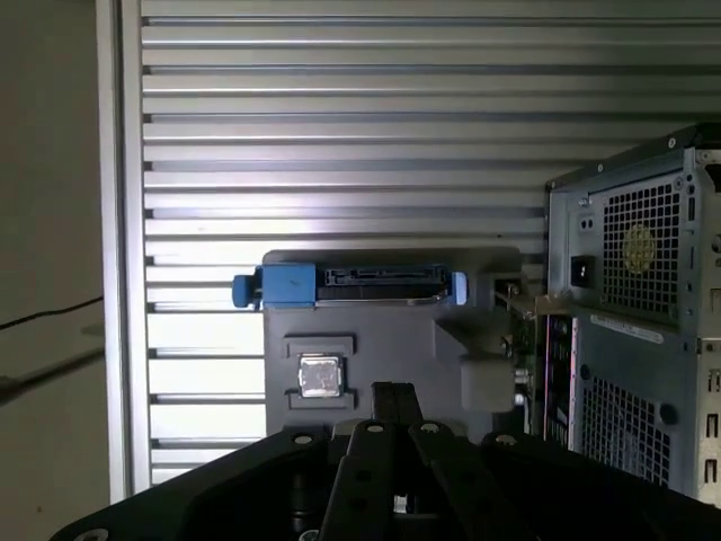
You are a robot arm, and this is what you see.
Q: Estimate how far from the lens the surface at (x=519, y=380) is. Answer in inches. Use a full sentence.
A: The surface at (x=519, y=380) appears at a camera distance of 12.3 in.
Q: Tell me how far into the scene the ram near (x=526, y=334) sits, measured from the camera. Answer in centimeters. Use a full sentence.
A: The depth of the ram near (x=526, y=334) is 30.7 cm.
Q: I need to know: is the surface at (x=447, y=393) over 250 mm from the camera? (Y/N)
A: Y
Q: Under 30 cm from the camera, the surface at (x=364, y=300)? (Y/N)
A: Y
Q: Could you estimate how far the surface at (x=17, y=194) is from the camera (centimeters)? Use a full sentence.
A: The surface at (x=17, y=194) sits 118.2 cm from the camera.
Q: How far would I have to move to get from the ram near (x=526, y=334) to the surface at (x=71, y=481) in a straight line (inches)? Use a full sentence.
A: A string stretched from the ram near (x=526, y=334) to the surface at (x=71, y=481) would measure 55.3 in.
